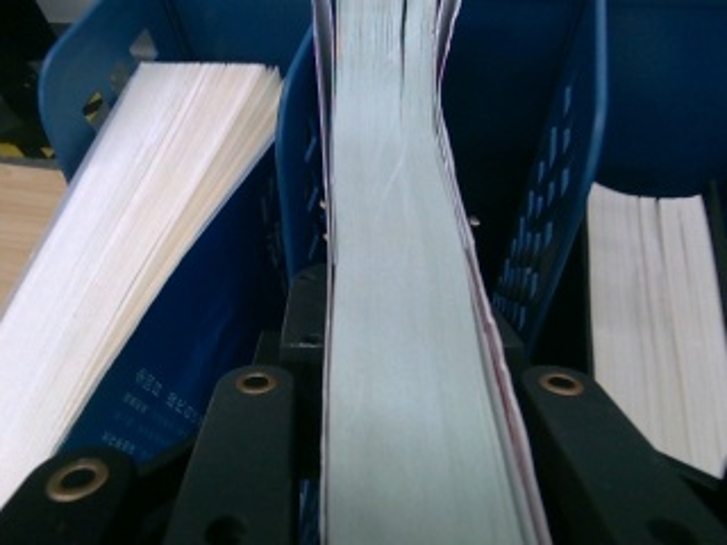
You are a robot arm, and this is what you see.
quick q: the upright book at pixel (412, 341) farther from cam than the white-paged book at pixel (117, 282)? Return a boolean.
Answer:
False
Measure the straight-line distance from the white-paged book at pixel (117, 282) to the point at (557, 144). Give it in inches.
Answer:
Roughly 5.9 inches
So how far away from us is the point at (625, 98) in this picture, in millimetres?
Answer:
Roughly 195 millimetres
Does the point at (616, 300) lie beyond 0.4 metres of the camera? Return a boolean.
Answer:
False
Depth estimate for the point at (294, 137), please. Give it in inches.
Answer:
Roughly 5.8 inches
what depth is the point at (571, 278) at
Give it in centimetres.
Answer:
Roughly 17.9 centimetres
